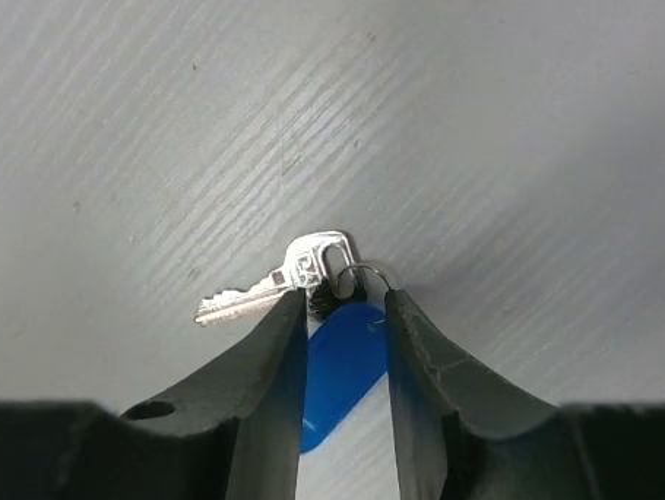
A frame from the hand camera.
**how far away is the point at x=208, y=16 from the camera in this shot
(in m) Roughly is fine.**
Roughly 0.16 meters.

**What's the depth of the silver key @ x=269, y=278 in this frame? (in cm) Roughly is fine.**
Its depth is about 16 centimeters.

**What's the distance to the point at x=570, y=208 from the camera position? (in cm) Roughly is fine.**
Maybe 14 centimeters.

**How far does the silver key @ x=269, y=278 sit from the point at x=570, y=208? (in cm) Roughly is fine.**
That's roughly 8 centimeters.

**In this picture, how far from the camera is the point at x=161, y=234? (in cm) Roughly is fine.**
I'd say 17 centimeters.

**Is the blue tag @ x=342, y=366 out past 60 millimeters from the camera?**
Yep

